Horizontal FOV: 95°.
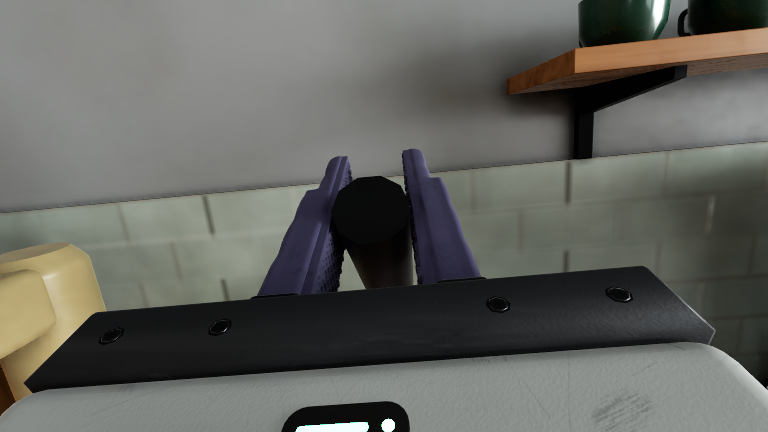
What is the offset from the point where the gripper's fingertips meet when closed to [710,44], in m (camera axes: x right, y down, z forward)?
(0.302, -0.131, 0.114)

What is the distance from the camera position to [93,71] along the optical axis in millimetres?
554

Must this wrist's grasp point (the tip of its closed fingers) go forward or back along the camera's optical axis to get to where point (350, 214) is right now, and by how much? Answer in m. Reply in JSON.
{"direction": "back", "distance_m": 0.075}

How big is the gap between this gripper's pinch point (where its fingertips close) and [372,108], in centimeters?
37.7

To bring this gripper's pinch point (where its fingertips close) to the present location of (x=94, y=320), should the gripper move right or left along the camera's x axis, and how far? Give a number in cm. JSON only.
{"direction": "left", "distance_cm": 6.3}

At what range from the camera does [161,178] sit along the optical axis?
1.942 feet

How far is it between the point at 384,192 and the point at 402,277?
0.056 m

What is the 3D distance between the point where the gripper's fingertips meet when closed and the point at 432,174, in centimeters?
37.5

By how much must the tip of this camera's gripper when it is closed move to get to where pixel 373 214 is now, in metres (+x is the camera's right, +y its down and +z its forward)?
(0.000, 0.025, -0.076)

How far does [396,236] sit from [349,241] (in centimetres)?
1.7

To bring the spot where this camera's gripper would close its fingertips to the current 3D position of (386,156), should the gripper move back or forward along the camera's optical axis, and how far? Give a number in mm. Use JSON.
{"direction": "forward", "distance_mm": 365}

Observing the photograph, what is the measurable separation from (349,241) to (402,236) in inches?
0.79

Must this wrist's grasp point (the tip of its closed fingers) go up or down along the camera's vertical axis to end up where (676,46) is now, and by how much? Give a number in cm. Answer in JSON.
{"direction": "up", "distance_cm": 12.9}

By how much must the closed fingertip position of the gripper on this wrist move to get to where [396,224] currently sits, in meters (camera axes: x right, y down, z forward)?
(0.008, 0.029, -0.079)

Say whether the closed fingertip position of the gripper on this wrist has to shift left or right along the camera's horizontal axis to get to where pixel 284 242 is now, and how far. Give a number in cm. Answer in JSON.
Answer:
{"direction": "left", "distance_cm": 3.1}

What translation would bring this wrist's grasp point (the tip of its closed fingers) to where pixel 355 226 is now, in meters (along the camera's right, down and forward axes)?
(-0.007, 0.030, -0.078)

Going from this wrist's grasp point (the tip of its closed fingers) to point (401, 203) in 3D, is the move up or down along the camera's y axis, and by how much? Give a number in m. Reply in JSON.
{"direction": "down", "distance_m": 0.021}

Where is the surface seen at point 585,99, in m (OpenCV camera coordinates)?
(0.300, -0.173, 0.522)

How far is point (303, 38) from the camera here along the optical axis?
0.533 meters

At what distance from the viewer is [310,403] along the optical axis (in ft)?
0.184
